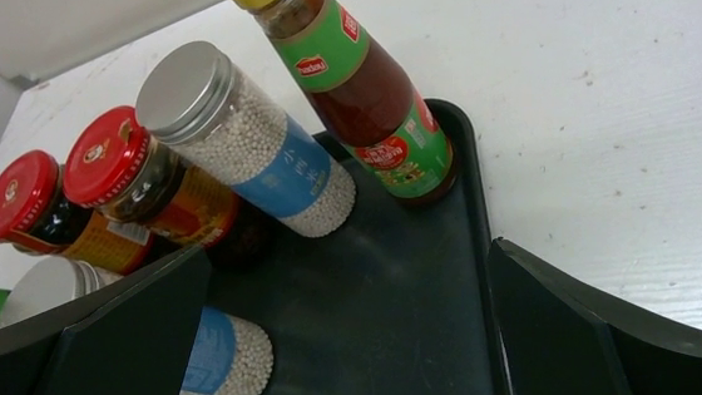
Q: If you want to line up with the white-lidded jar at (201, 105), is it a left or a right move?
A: Left.
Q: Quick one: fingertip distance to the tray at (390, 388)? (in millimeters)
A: 169 mm.
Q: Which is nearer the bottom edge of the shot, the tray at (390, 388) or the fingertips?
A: The tray at (390, 388).
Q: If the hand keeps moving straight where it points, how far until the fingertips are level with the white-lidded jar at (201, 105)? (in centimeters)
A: 10.6 cm.
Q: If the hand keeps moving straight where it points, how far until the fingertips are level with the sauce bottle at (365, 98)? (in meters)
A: 0.108 m.
